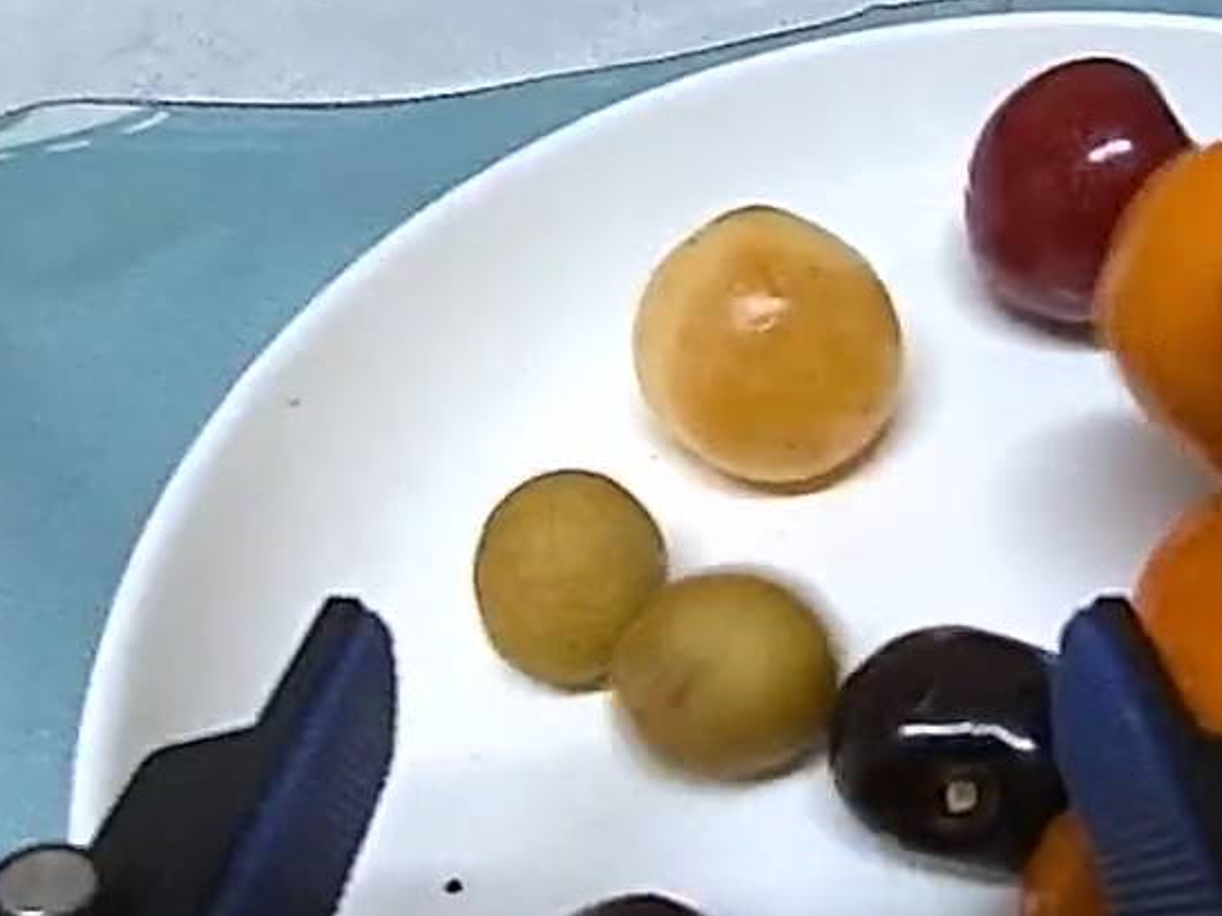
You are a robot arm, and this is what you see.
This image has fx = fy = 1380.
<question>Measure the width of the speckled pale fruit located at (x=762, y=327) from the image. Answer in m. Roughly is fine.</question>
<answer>0.04</answer>
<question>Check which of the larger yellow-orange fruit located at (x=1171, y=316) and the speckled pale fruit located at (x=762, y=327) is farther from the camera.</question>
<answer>speckled pale fruit</answer>
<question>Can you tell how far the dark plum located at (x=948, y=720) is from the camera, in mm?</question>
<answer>140</answer>
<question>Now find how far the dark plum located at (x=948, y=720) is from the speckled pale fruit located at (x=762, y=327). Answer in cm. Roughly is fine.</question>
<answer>7</answer>
